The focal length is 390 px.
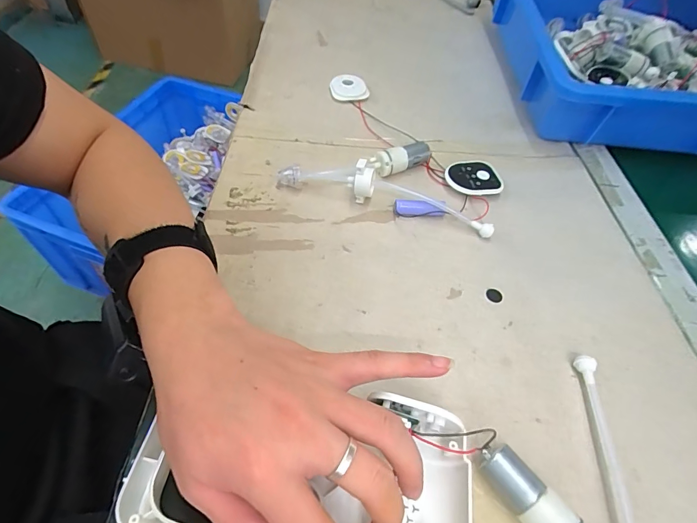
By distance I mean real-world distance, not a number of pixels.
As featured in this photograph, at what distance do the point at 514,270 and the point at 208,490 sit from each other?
0.290 metres

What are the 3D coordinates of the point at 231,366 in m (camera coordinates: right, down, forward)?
(-0.058, 0.052, 0.190)

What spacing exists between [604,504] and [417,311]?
166 mm

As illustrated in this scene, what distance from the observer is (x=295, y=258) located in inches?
13.36

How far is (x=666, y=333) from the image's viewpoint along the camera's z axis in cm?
31.8

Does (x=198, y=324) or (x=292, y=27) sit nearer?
(x=198, y=324)

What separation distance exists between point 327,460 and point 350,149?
0.353 meters

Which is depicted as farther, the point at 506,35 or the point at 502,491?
the point at 506,35

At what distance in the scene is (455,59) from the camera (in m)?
0.676

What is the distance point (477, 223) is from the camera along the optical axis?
1.201ft

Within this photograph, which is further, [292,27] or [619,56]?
[292,27]

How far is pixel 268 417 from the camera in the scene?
0.172m

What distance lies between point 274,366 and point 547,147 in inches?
17.48

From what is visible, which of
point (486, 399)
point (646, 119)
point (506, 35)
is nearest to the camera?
point (486, 399)

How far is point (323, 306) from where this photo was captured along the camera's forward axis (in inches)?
12.13

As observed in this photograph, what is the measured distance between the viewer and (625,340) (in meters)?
0.315

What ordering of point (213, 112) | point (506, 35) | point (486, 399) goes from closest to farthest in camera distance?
point (486, 399) → point (506, 35) → point (213, 112)

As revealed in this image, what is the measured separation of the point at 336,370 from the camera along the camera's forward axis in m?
0.206

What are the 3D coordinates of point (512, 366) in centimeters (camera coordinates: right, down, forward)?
(12.4, 7.9, 29.5)

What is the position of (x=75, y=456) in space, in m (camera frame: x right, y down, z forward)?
(-0.210, 0.150, 0.293)

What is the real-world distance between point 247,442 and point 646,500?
255 mm

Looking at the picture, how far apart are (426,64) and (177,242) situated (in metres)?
0.626

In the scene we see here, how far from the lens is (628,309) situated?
0.333 metres
